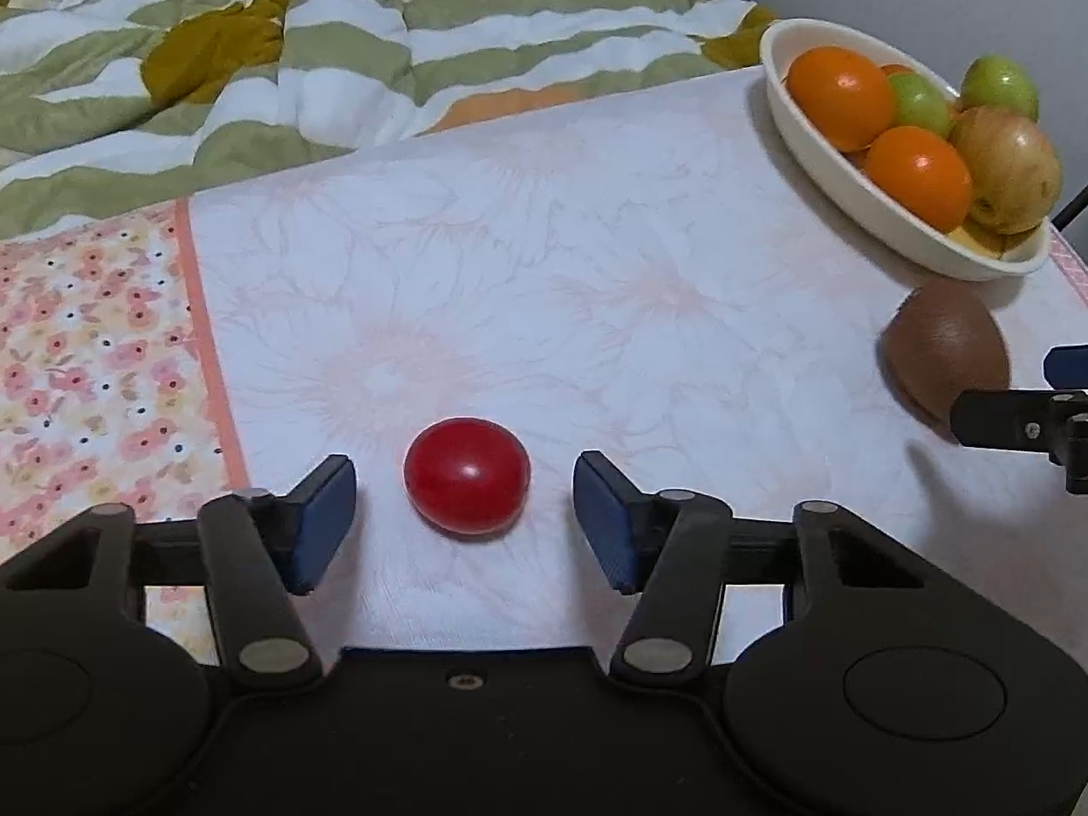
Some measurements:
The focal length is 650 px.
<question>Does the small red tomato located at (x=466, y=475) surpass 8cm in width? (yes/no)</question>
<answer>No.</answer>
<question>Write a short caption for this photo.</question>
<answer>A black gripper reaches toward a shiny red fruit on a flowery cloth, with more fruit nearby.</answer>
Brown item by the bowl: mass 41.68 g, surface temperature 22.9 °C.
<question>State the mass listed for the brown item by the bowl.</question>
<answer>41.68 g</answer>
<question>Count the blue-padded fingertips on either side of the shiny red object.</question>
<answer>Two fingertips</answer>
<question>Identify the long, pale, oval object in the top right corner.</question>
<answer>It is a white bowl holding fruit.</answer>
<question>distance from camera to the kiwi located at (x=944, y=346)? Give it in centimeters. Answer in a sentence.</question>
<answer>Along the camera's viewing axis, the kiwi located at (x=944, y=346) is 19.6cm out.</answer>
